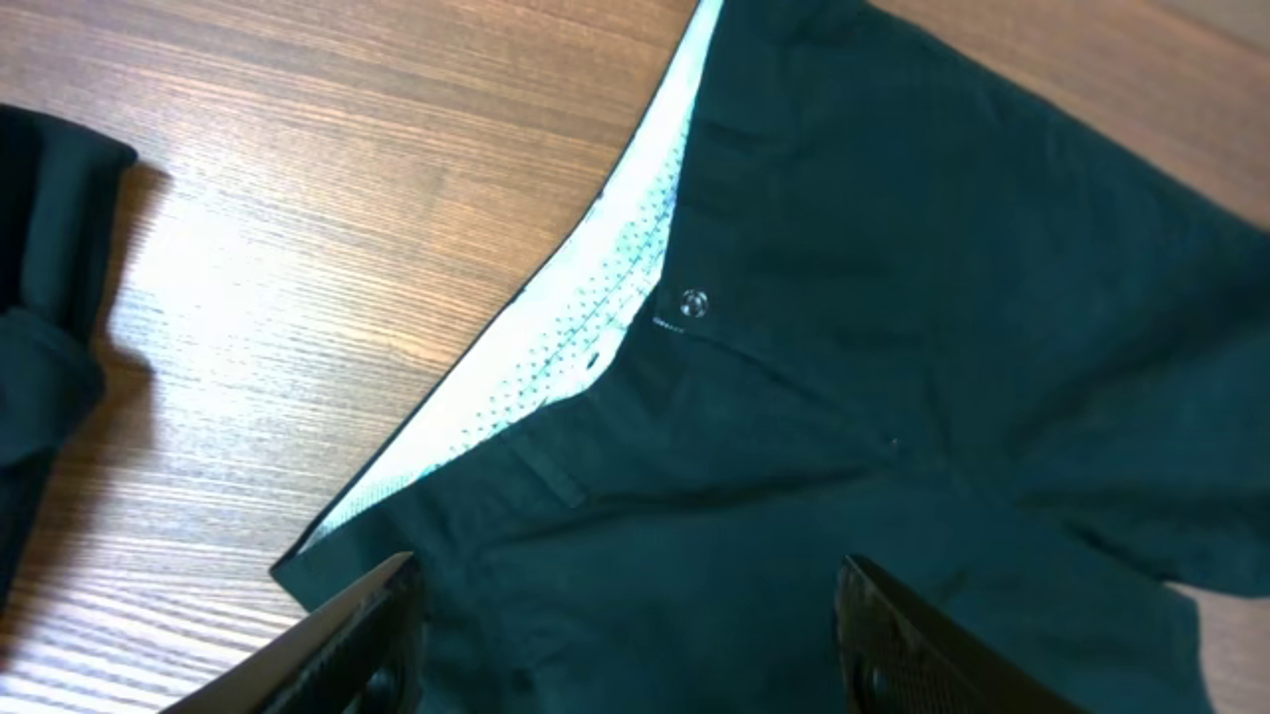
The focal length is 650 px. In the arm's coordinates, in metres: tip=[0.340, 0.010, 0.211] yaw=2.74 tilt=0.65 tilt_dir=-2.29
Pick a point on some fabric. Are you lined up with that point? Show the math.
Fabric: at (64, 165)
Going straight down, the gripper lands at: (525, 499)
Error right in the picture ≈ -0.196 m
Error up in the picture ≈ 0.136 m
Picture right, in the arm's axes = (cos(yaw), sin(yaw)) = (cos(2.74), sin(2.74)) = (-0.920, 0.391)
Picture up, in the arm's axes = (-sin(yaw), cos(yaw)) = (-0.391, -0.920)
Move = error right * picture right + error up * picture up = -0.196 * (-0.920, 0.391) + 0.136 * (-0.391, -0.920) = (0.127, -0.202) m
Goal = tip + move = (0.340, 0.010) + (0.127, -0.202) = (0.467, -0.192) m
Length of the move = sqrt(0.127^2 + (-0.202)^2) = 0.239 m
Lined up (within 0.02 m)? 0.239 >= 0.02, so no
